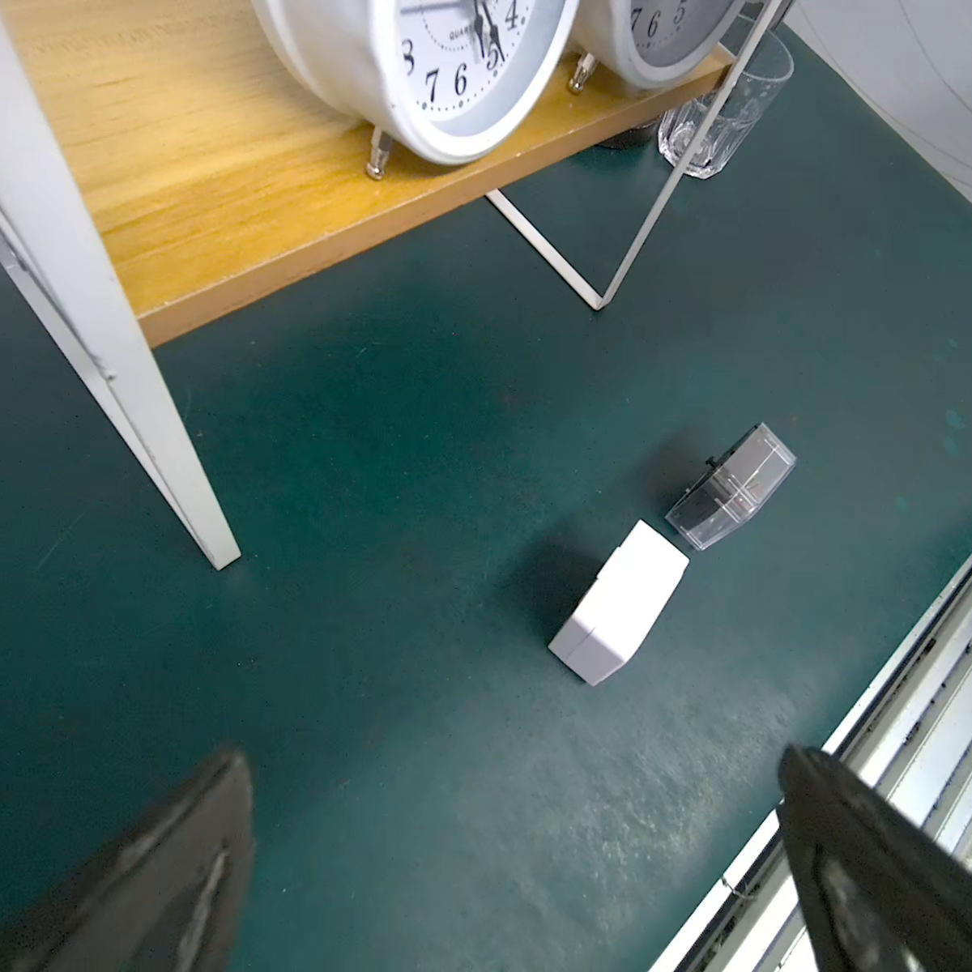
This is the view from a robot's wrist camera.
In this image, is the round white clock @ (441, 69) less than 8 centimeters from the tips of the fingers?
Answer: No
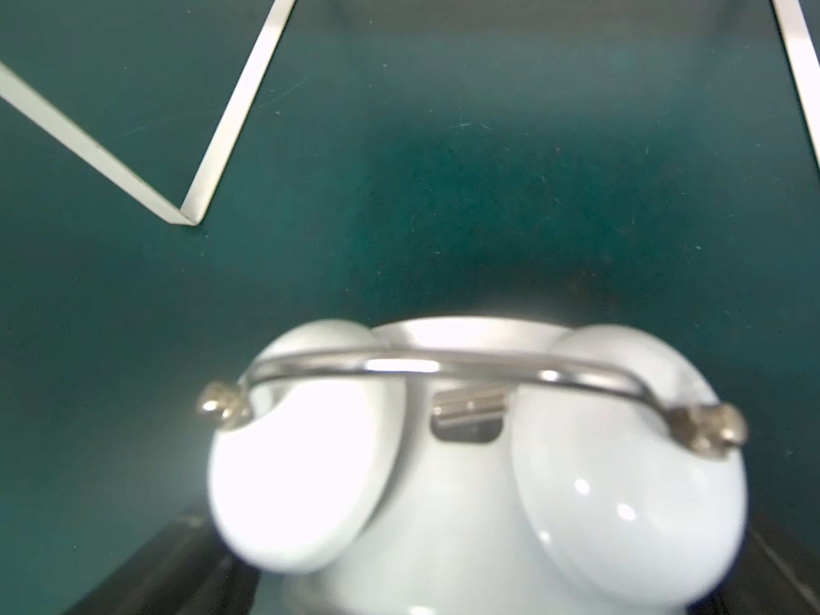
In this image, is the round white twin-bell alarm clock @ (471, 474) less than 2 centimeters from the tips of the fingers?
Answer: No
